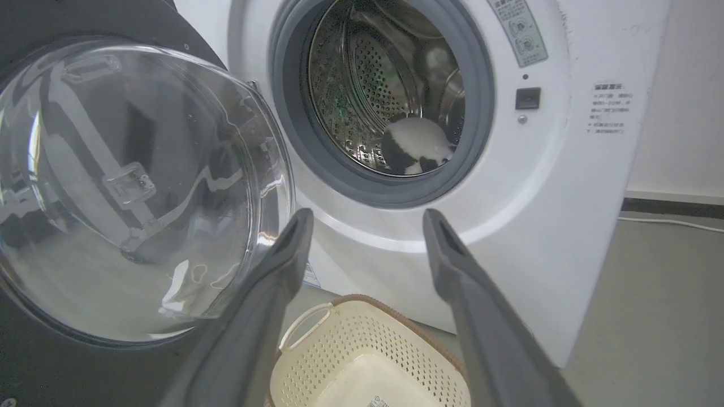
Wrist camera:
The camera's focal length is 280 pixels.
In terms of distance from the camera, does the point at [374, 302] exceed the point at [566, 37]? Yes.
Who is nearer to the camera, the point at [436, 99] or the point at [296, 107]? The point at [296, 107].
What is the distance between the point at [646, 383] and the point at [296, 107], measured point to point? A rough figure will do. 0.76 m.
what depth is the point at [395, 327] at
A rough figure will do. 0.50 m.
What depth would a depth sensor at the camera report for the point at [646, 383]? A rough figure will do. 0.43 m.
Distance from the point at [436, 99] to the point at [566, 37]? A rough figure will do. 0.49 m.
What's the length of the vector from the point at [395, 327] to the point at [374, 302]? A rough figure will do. 0.06 m.
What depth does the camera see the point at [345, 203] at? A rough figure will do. 0.52 m.
